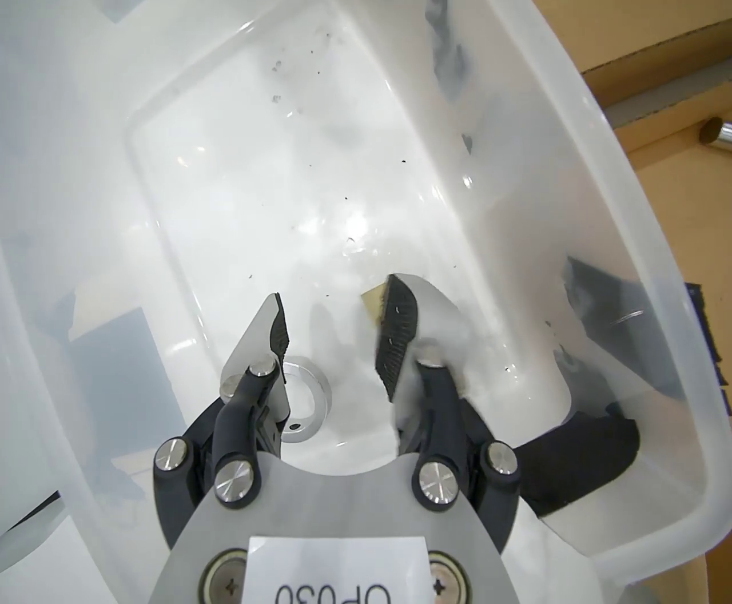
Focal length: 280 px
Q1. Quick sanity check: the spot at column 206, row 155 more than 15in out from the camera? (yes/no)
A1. no

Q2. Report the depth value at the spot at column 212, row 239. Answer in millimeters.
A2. 186mm

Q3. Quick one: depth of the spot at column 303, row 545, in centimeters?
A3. 5.1cm

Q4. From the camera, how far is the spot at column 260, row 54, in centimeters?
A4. 16.9cm

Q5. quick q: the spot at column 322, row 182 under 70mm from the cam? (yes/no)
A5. no

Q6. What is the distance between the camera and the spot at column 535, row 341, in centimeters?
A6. 14.6cm

